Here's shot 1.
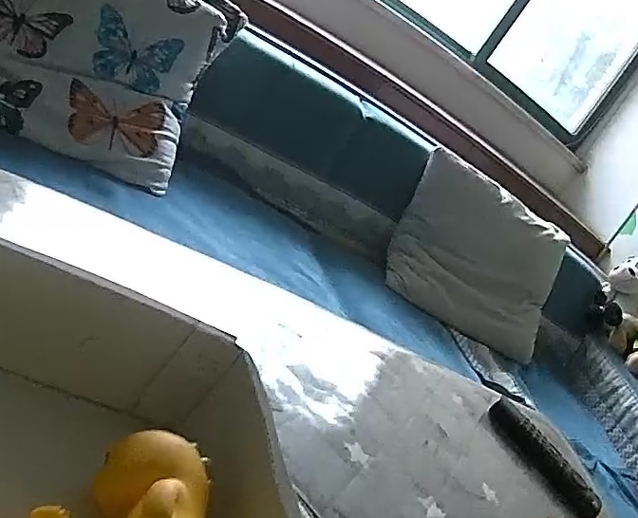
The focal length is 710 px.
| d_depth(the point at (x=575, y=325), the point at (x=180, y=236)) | 1.0 m |
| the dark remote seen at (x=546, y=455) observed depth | 0.7 m |
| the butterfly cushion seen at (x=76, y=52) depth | 1.4 m |
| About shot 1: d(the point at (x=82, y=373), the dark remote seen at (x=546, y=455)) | 0.5 m |
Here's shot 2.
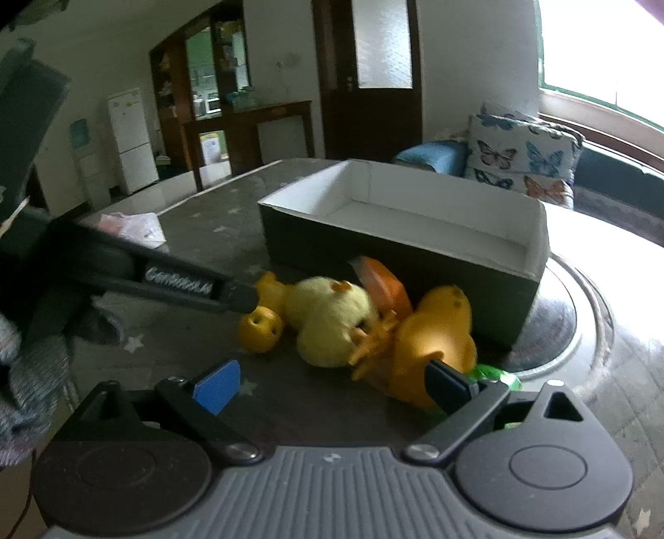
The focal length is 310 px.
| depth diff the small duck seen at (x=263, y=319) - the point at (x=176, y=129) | -3.1 m |
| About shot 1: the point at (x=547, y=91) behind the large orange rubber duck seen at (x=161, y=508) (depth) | 2.7 m |
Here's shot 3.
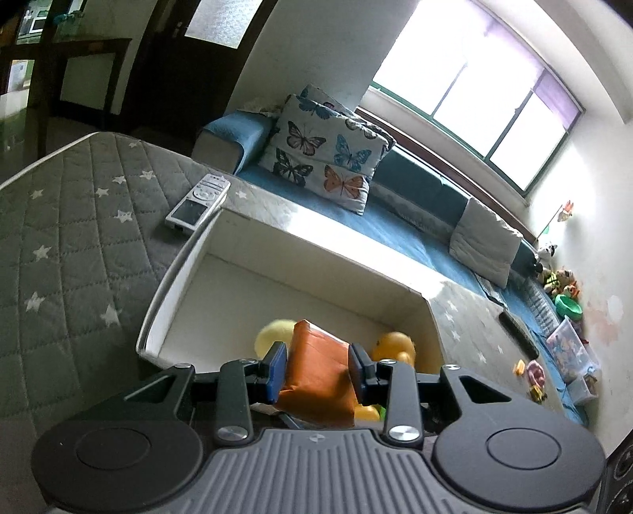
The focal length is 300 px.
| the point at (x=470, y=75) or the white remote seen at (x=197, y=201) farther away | The point at (x=470, y=75) |
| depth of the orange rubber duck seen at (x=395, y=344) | 0.3 m |
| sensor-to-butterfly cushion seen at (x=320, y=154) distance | 1.4 m |
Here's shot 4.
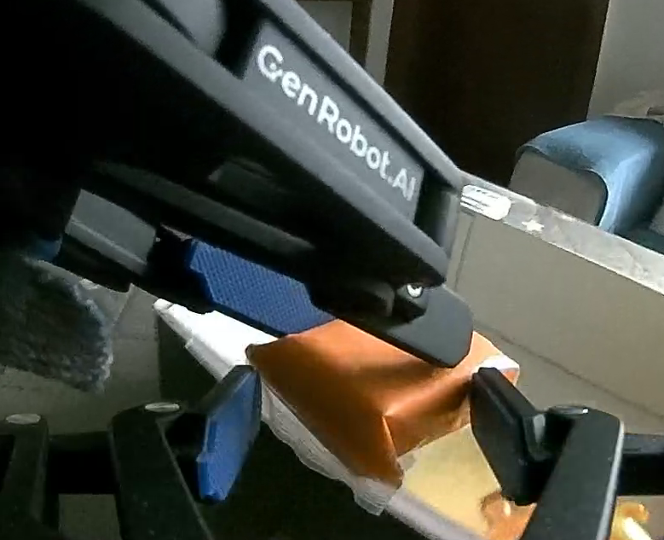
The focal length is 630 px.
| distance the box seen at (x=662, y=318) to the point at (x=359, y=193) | 0.3 m |
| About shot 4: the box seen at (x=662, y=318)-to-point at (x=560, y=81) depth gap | 1.7 m |
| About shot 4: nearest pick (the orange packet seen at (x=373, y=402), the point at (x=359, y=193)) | The point at (x=359, y=193) |
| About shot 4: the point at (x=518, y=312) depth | 0.3 m |
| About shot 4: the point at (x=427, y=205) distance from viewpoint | 0.1 m |
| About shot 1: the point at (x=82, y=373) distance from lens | 0.3 m |
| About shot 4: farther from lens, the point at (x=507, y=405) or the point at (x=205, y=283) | The point at (x=205, y=283) |
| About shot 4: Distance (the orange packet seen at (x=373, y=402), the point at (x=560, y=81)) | 2.1 m |
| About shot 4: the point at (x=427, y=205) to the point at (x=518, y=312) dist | 0.3 m |
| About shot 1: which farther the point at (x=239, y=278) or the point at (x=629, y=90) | The point at (x=629, y=90) |
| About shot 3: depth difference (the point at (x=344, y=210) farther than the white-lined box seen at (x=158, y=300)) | 1.3 m |
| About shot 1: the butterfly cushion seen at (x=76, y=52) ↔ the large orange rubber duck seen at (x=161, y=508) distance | 1.4 m |
